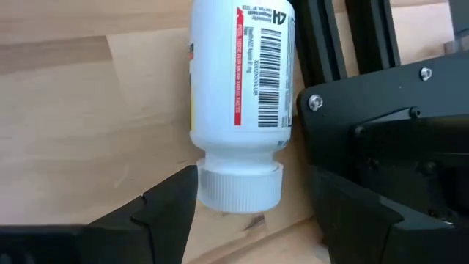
Gripper-to-white medicine bottle at 242,81 alignment offset, please.

left by 0.3 inches, then up by 1.6 inches

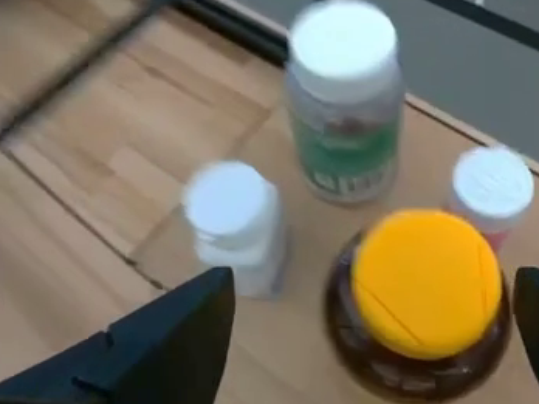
Gripper-to-yellow lid at 426,290 alignment offset, please.

right by 0.7 inches, then down by 1.0 inches

